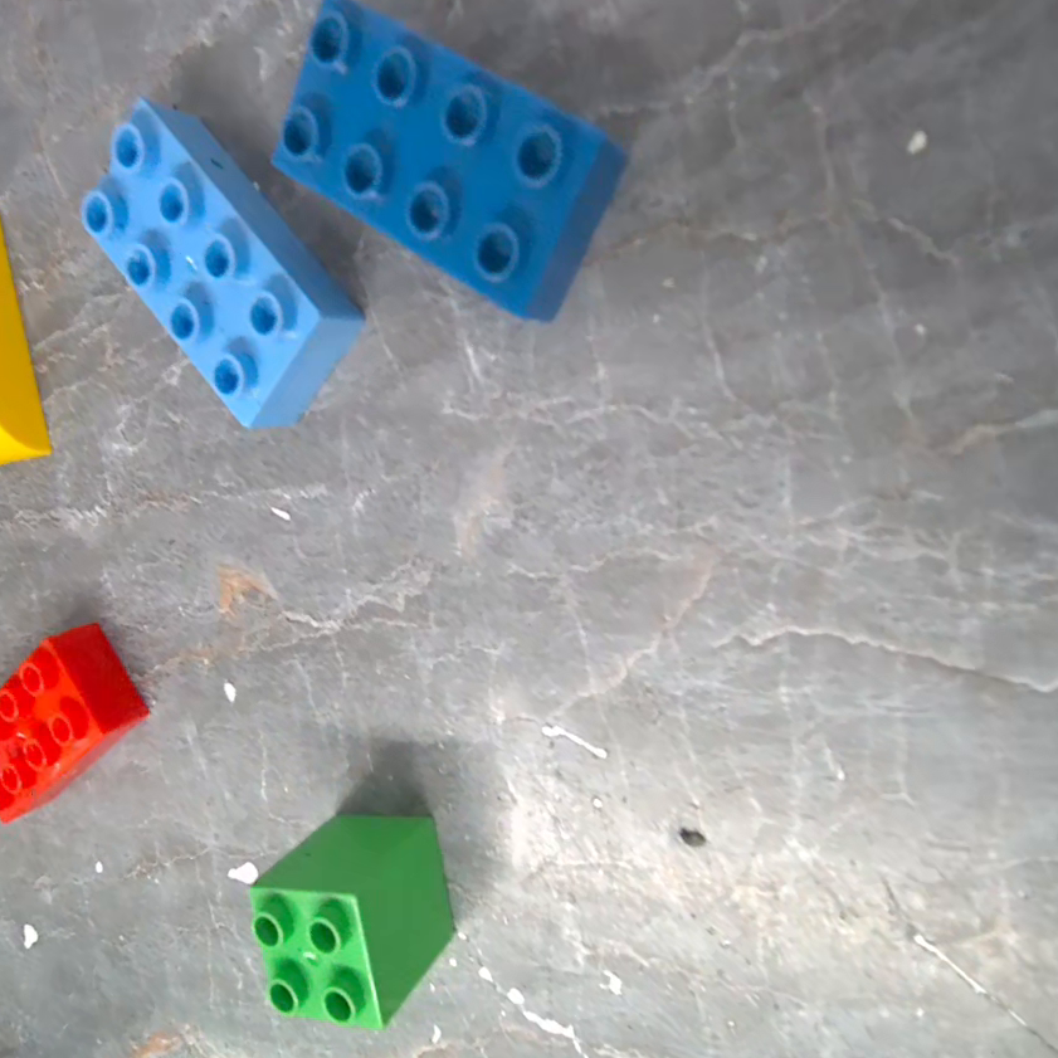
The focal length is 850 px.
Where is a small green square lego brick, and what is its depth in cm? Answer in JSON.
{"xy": [349, 902], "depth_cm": 18.7}
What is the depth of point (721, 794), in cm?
18.3
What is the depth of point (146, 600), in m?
0.25
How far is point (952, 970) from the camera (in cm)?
16.9
